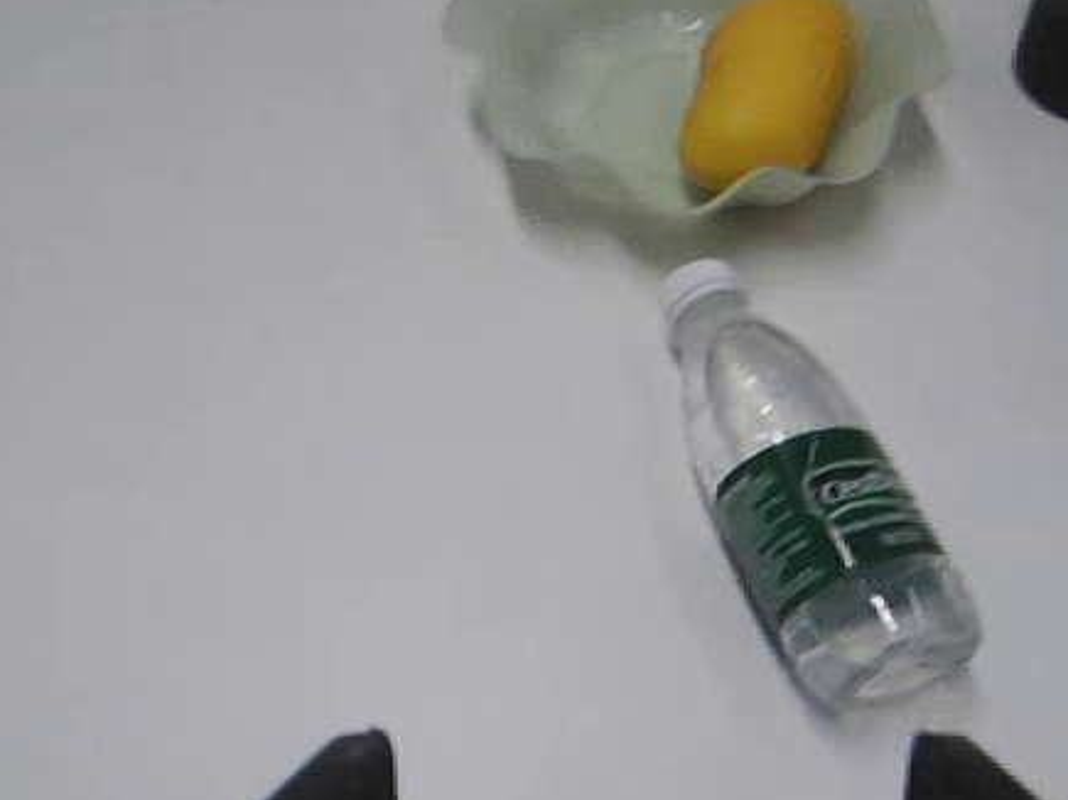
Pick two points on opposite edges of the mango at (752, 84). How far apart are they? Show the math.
Actual size ≈ 6.1 cm
Edges: (700, 71), (840, 108)
Apparent size = √((840 - 700)² + (108 - 71)²) = 145 px
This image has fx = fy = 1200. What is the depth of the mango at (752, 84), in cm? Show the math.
Distance from the camera = focal length · actual size / apparent size = 1200 · 6.1 / 145 = 50.5 cm
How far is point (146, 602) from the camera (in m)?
0.411
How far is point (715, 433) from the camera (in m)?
0.410
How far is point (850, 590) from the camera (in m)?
0.364
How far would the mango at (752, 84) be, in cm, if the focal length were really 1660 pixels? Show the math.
Distance from the camera = focal length · actual size / apparent size = 1660 · 6.1 / 145 = 69.8 cm
